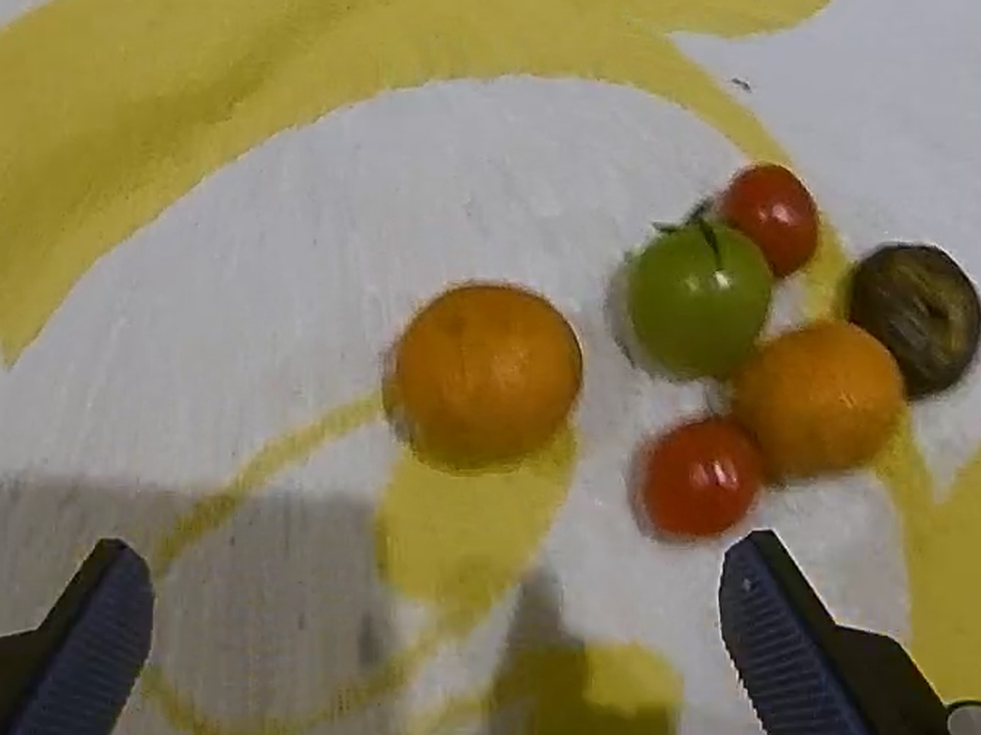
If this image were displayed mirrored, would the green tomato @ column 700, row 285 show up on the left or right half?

left

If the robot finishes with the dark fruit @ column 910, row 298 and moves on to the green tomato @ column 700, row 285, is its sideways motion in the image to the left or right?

left

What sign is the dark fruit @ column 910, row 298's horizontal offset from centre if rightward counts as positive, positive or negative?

positive

